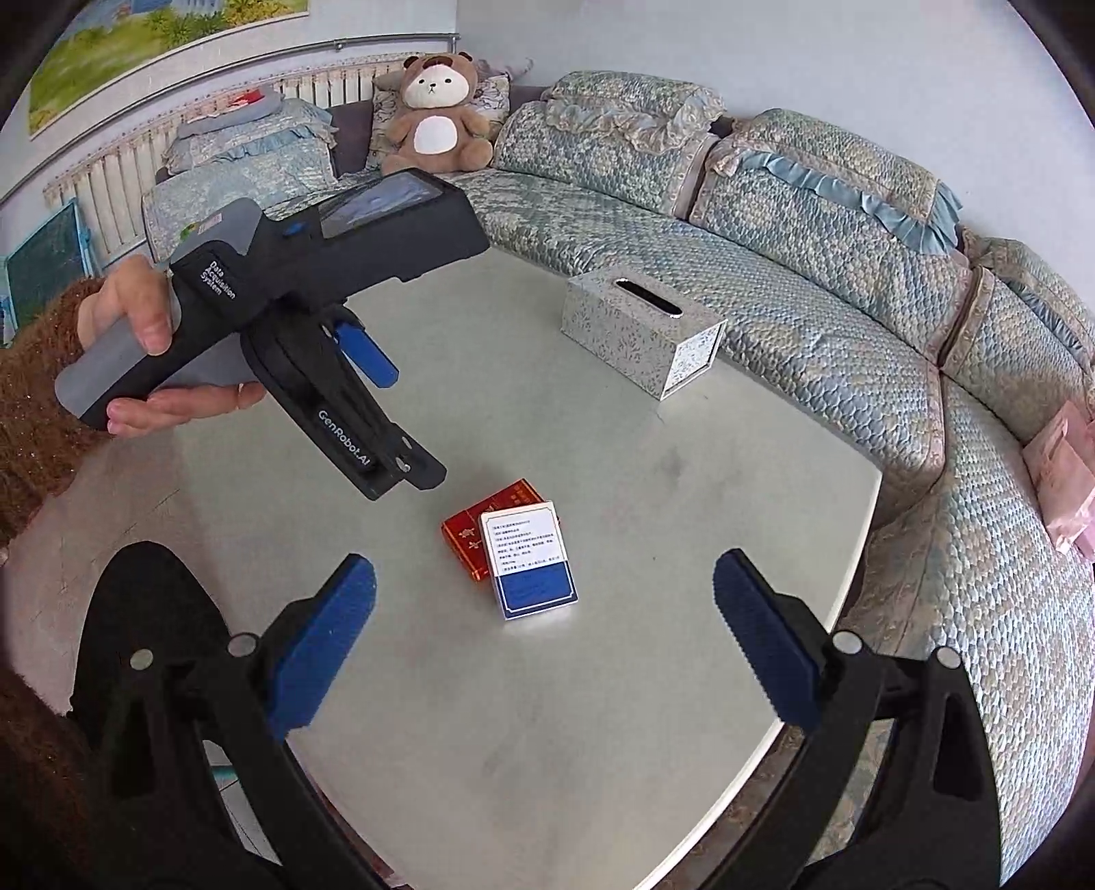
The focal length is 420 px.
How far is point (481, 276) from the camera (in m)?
0.706
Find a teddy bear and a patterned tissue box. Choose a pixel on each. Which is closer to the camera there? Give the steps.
Teddy bear: at (439, 131), depth ≈ 141.9 cm
Patterned tissue box: at (655, 335), depth ≈ 46.2 cm
Compare the depths: 46.2 < 141.9
Answer: patterned tissue box
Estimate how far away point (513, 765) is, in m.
0.238
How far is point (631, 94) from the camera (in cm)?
118.2
